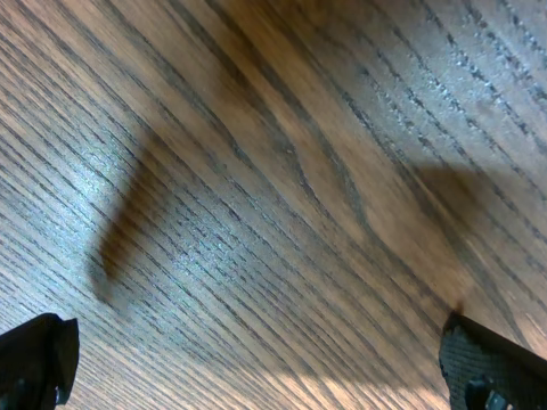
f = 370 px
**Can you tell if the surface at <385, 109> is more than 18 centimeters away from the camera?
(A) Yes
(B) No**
(B)

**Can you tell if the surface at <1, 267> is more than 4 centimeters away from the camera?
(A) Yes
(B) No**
(A)

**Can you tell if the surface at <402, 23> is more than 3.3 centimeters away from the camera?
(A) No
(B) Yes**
(B)

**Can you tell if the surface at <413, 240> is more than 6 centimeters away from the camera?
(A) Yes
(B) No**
(A)

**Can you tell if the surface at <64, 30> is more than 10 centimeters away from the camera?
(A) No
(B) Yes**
(A)

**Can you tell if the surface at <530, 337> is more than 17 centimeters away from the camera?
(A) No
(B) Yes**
(A)

